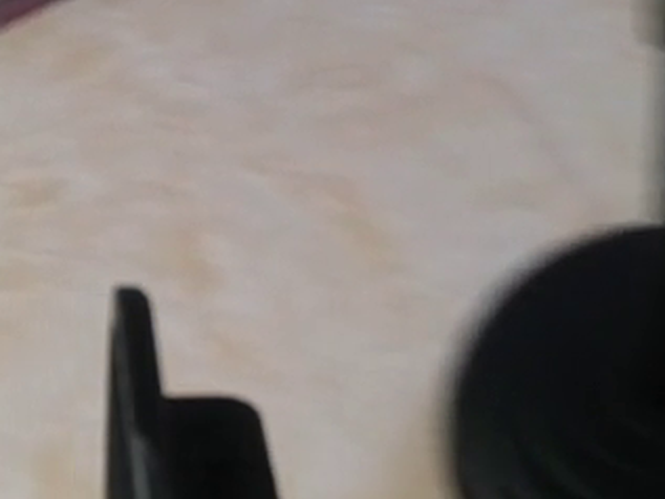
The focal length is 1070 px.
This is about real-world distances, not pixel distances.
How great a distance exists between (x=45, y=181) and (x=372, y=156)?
11.4 centimetres

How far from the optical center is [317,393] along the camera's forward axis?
288mm

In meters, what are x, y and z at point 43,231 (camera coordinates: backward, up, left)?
(-0.345, 0.006, 0.096)

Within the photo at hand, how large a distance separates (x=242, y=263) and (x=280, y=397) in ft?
0.167

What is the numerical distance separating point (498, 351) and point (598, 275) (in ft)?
0.118

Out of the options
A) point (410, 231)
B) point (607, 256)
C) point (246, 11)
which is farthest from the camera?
point (246, 11)

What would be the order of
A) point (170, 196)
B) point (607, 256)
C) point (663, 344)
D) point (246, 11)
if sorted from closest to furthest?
point (663, 344) < point (607, 256) < point (170, 196) < point (246, 11)

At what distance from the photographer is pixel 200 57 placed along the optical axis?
39.0cm

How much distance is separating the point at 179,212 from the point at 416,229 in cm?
7.7

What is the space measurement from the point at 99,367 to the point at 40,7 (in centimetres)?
19.2

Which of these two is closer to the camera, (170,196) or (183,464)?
(183,464)

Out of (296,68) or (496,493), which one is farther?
(296,68)

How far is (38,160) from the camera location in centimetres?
36.9

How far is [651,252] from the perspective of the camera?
282 mm

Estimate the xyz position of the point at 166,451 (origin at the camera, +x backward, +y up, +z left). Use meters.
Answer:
(-0.099, -0.019, 0.015)

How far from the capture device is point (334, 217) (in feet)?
1.074

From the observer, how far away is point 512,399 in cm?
25.8

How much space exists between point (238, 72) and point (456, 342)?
14.3 centimetres

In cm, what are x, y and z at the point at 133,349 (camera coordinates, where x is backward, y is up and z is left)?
(-10.9, -1.0, 2.0)

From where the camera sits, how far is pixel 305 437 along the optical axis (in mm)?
279

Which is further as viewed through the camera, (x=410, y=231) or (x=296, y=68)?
(x=296, y=68)

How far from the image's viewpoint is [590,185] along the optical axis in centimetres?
31.7

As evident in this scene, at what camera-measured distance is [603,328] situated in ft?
0.875
